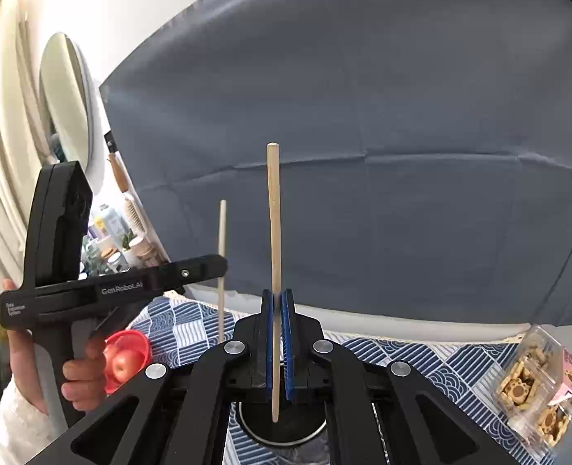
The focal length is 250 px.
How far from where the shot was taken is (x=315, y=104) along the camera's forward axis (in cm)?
29.3

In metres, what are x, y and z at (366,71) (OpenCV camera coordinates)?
(0.097, -0.188, 0.242)

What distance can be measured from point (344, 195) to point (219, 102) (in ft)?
0.775

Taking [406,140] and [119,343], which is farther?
[119,343]

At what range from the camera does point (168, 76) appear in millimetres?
352

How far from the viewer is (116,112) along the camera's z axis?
45.8cm

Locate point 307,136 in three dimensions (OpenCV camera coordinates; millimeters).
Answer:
(29, -128, 321)

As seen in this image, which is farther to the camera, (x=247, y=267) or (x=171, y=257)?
(x=171, y=257)

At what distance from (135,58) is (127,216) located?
453 mm

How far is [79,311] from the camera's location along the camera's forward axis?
0.328 ft

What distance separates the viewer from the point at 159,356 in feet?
1.548

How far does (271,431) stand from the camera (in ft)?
0.634

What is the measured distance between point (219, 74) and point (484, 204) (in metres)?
0.417

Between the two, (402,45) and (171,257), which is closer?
(402,45)

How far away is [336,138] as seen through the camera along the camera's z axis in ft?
1.002

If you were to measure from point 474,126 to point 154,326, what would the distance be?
0.746m

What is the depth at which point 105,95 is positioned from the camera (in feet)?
1.446

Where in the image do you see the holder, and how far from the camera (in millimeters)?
(313,434), 177 millimeters
